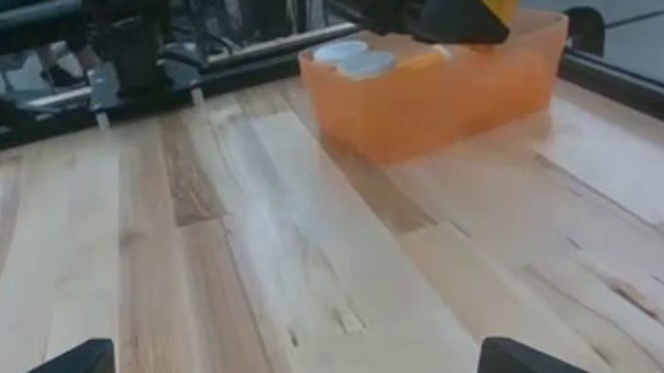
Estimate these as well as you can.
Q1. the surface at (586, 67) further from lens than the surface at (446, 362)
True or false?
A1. true

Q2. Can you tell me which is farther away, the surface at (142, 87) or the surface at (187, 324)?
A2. Looks like the surface at (142, 87).

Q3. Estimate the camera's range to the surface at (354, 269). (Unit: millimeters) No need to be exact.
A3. About 381 millimetres from the camera.

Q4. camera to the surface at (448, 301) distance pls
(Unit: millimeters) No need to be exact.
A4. The depth is 344 millimetres.

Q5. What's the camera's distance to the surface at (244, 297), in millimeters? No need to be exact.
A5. It's about 368 millimetres away.

